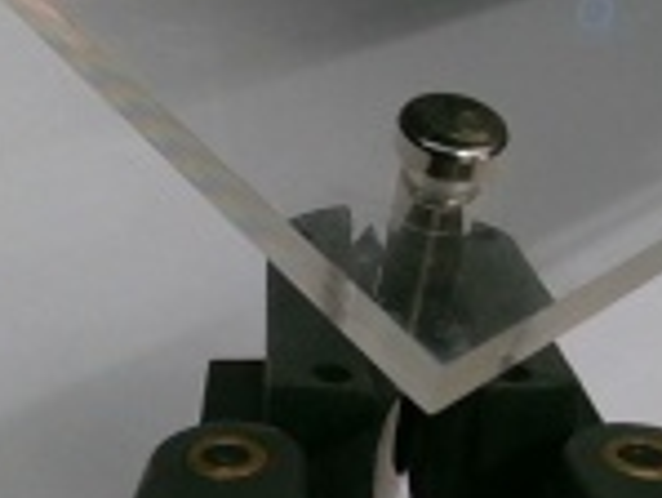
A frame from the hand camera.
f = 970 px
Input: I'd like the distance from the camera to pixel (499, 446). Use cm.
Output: Roughly 8.1 centimeters.
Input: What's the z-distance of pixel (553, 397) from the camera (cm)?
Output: 8.2 centimeters, roughly.
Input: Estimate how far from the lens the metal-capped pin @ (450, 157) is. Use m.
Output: About 0.088 meters from the camera.
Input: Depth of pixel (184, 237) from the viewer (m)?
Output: It's 0.154 meters away.
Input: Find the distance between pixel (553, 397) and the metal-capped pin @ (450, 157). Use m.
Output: The distance is about 0.023 meters.
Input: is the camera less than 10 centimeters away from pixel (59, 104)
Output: no
